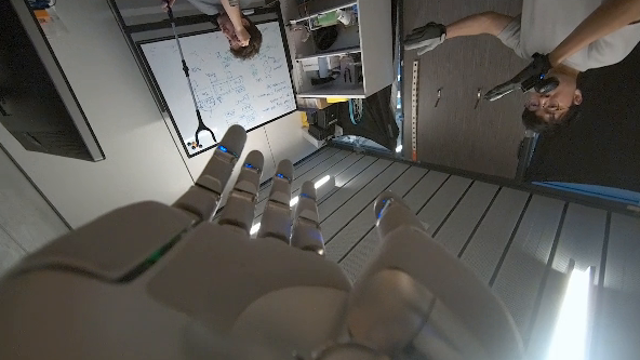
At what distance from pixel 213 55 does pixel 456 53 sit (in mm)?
1900

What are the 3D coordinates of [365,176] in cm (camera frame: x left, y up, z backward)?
(-49.1, 3.0, -255.2)

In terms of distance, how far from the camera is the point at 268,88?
2270 mm

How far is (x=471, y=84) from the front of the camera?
190.6 centimetres

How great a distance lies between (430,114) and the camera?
7.310 ft

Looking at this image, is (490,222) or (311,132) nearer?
(490,222)

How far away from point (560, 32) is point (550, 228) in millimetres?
1226

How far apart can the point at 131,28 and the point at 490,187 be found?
2.906 meters

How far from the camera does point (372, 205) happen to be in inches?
83.81

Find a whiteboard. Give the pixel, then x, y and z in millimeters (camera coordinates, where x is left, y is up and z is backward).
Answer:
(232,76), at (732, 806, -2031)

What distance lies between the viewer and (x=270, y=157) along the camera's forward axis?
2.817 meters

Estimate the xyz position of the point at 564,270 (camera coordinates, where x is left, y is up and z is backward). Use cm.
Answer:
(-143.2, -49.2, -139.3)

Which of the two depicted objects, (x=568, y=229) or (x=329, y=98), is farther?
(x=329, y=98)

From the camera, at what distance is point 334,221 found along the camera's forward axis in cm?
205.5

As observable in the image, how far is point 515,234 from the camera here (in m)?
1.653

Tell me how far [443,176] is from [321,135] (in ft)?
4.386

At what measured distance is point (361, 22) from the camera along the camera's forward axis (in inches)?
72.22
